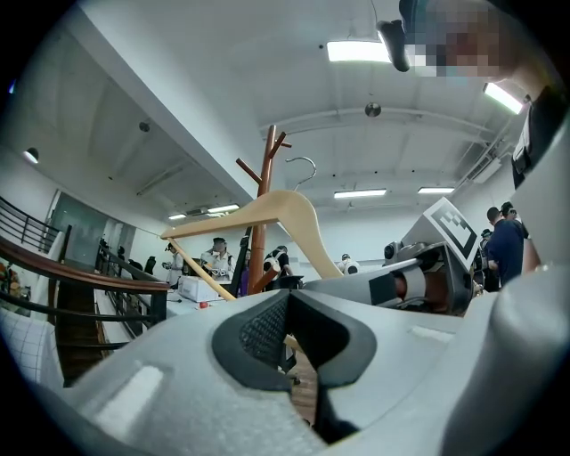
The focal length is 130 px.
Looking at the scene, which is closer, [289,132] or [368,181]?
[289,132]

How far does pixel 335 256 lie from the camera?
12.318ft

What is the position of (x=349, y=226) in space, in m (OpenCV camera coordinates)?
(1.955, 0.032, 3.879)

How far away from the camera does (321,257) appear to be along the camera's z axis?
0.415ft

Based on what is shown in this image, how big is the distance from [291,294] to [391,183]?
13.493 ft

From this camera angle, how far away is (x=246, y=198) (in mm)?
1834

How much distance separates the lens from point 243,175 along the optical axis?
165.4cm

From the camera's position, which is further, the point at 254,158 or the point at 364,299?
the point at 254,158

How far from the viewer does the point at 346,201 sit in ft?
12.103

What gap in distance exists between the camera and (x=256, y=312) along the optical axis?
70 millimetres

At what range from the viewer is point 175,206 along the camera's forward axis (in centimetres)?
463.0

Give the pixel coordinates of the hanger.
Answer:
(267,208)

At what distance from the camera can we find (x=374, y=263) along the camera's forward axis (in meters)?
3.369

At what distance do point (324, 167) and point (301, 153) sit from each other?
66.9 cm

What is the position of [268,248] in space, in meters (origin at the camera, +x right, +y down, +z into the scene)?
(-0.558, 0.767, 4.351)

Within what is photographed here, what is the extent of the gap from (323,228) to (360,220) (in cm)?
116.7

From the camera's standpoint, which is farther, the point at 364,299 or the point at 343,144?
the point at 343,144

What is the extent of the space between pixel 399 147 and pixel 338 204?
2227 millimetres
